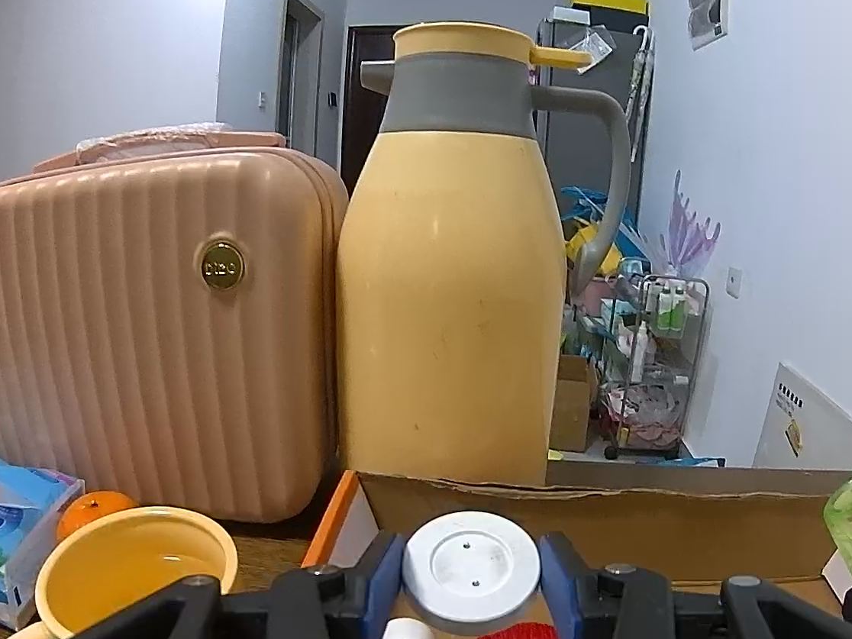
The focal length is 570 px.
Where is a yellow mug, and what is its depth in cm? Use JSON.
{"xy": [133, 576], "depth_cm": 23.4}
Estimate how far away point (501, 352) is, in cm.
30.9
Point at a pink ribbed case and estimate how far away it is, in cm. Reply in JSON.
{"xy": [133, 340], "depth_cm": 28.5}
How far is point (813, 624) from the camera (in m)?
0.079
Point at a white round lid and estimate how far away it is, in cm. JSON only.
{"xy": [472, 565], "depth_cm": 14.5}
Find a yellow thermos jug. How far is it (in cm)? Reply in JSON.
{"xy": [450, 294], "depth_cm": 28.9}
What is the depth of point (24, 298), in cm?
26.9
